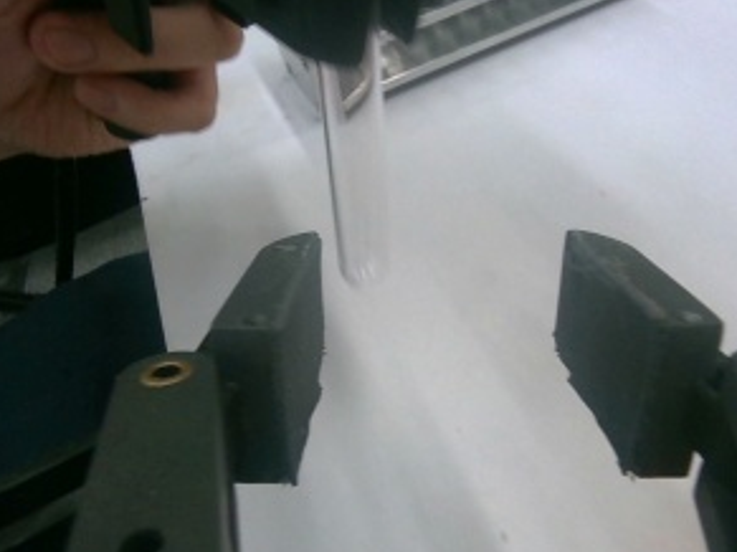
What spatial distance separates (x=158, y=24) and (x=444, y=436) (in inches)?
6.30

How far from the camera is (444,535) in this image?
0.168m

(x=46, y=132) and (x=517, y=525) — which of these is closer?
(x=517, y=525)

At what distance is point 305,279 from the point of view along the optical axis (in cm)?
9.3

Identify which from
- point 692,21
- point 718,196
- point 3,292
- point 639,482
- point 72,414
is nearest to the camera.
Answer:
point 639,482

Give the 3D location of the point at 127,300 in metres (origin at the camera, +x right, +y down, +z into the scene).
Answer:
(-0.147, 0.015, 0.346)

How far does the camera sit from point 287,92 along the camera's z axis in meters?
0.394

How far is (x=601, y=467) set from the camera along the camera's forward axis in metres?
0.170

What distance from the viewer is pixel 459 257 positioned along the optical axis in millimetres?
248

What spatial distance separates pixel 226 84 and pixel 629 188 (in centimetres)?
30.8

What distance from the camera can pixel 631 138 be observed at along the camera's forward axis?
274 millimetres

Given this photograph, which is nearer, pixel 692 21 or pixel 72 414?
pixel 72 414

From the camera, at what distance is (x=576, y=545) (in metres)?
0.157

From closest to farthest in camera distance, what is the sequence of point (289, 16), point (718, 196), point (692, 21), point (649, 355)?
point (649, 355) → point (289, 16) → point (718, 196) → point (692, 21)

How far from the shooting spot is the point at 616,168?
0.261 meters

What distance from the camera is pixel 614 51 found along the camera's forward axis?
33.2cm

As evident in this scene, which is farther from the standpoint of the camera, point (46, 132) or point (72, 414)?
point (72, 414)

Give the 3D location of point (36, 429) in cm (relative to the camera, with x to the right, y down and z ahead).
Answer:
(-16.6, 7.7, 28.5)

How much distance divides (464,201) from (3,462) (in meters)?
0.257

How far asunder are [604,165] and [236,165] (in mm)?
213

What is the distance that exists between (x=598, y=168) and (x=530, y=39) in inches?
5.74

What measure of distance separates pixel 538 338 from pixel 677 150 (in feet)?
0.429

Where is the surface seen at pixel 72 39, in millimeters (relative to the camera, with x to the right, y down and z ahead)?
(-85, -68, 164)
